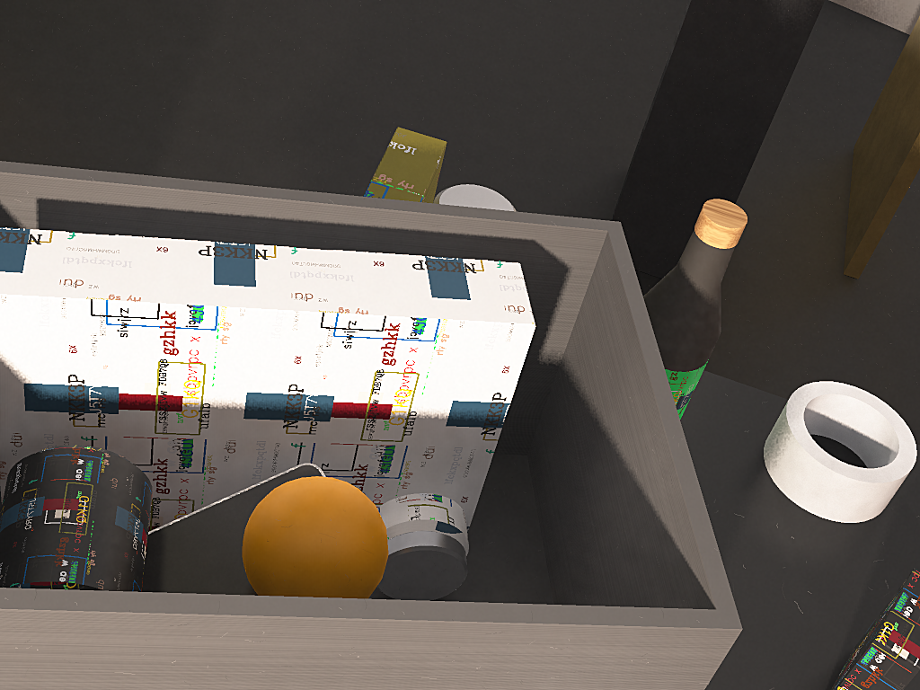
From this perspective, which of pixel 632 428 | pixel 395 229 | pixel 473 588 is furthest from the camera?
pixel 473 588

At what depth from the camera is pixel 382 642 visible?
0.558 metres

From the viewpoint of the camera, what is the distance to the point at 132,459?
2.425 ft

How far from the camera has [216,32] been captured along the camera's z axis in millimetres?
2780

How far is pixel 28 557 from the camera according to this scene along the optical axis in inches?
24.12

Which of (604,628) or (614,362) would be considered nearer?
(604,628)

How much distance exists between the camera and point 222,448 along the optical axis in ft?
2.437

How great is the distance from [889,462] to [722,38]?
51.13 inches

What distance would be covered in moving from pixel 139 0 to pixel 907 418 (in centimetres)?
186.7

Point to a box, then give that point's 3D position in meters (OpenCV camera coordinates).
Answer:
[258, 362], at (-0.112, 0.010, 0.696)

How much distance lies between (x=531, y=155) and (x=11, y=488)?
2.120m

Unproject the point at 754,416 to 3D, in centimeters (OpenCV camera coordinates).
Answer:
(24.0, 5.8, 101.7)

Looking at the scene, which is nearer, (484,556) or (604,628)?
(604,628)

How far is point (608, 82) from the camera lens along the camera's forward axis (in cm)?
296.6

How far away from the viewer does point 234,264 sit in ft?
2.263

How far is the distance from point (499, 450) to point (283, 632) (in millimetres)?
395

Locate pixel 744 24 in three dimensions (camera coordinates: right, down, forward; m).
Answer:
(0.474, -0.534, 2.082)

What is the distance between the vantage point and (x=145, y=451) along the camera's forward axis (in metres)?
0.736
